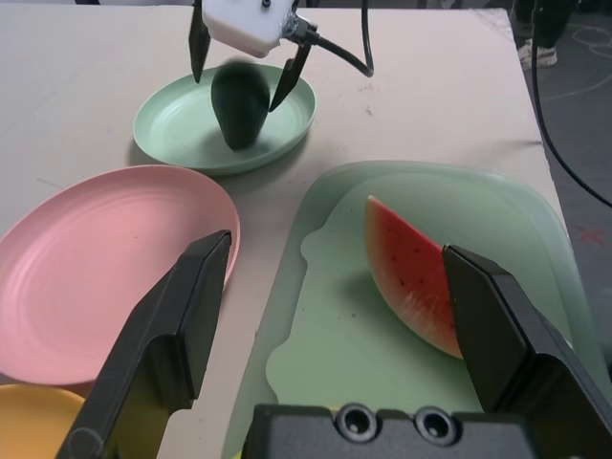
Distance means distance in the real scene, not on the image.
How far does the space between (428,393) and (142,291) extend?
216mm

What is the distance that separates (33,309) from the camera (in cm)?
28.2

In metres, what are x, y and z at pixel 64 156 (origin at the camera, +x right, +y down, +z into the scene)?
(-0.264, -0.082, 0.411)

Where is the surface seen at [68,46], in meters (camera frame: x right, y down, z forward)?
(-0.376, -0.294, 0.595)

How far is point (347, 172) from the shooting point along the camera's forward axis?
14.18 inches

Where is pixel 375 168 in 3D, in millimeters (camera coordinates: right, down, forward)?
(67, -60, 360)

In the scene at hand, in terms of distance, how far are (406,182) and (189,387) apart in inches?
11.58

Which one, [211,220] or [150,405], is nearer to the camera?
[150,405]

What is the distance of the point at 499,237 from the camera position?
296 mm

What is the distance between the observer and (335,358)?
247mm

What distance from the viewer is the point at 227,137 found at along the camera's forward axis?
1.223 feet

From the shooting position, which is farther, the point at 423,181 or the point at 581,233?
the point at 581,233

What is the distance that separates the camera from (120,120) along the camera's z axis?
44.9 cm

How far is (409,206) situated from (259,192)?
13.6 cm

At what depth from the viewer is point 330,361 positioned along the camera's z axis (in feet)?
0.81

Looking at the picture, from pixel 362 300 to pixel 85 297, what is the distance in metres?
0.21

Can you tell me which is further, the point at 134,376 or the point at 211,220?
the point at 211,220

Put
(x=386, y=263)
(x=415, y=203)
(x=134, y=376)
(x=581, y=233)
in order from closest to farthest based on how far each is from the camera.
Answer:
(x=134, y=376)
(x=386, y=263)
(x=415, y=203)
(x=581, y=233)

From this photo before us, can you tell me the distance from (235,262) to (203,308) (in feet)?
0.69

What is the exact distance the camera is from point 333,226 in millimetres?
318

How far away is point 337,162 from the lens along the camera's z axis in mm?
371

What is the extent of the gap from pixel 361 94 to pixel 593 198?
122.9 cm

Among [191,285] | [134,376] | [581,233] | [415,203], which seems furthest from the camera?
[581,233]
